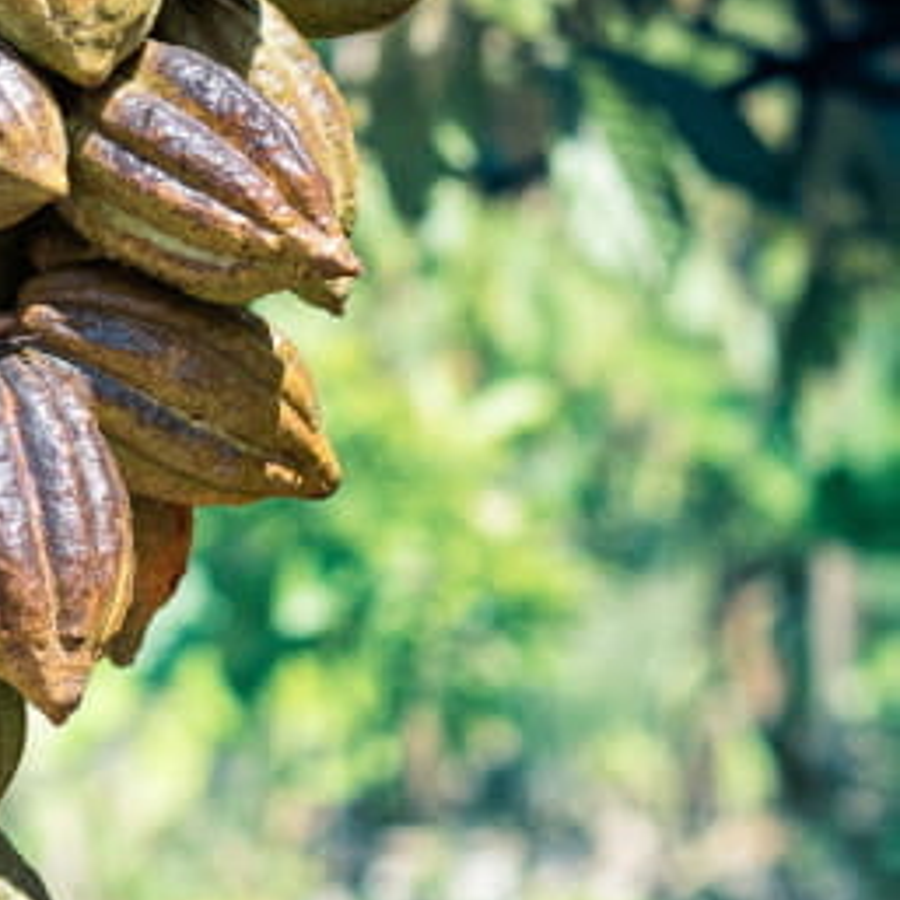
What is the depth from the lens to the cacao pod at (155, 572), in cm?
237.8
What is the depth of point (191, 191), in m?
2.279
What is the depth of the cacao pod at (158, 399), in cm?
229.6
